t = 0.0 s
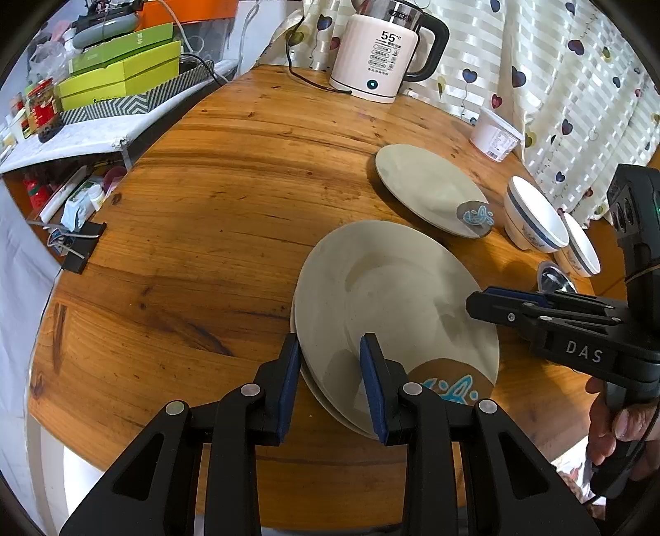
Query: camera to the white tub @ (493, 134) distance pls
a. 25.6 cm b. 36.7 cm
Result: b.
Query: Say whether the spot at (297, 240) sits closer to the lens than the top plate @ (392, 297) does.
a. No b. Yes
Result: a.
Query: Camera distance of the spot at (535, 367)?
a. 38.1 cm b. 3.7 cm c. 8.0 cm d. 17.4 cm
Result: d.
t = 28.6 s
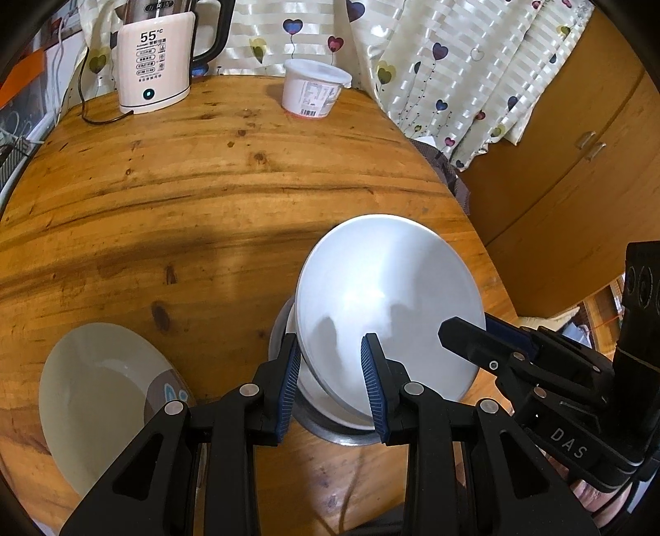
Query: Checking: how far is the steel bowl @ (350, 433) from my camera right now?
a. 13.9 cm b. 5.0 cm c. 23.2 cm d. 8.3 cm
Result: a.
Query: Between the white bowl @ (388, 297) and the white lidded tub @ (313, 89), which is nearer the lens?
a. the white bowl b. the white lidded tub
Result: a.
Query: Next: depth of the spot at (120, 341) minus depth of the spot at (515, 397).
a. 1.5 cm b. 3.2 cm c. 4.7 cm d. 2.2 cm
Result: c.
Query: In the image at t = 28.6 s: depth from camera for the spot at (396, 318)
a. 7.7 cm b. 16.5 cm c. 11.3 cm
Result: b.
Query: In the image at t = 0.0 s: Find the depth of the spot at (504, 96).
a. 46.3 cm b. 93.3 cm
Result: a.
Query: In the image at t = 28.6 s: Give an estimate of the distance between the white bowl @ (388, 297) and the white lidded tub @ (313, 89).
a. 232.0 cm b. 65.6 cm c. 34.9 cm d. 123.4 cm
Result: c.
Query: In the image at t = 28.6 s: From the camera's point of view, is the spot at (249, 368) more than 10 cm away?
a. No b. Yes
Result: b.
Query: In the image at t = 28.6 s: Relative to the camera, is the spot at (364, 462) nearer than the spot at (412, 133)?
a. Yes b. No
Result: a.
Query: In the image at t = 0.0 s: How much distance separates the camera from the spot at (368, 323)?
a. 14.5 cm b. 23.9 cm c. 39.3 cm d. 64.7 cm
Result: a.
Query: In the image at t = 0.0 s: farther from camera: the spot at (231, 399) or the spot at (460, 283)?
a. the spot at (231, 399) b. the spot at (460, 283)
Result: b.
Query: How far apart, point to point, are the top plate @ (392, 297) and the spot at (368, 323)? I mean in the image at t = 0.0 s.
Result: 2.7 cm
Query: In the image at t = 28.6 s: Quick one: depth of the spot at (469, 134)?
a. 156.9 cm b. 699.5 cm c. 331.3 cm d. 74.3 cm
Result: d.
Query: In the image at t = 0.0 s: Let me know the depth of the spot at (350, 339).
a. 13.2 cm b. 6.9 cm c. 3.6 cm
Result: a.
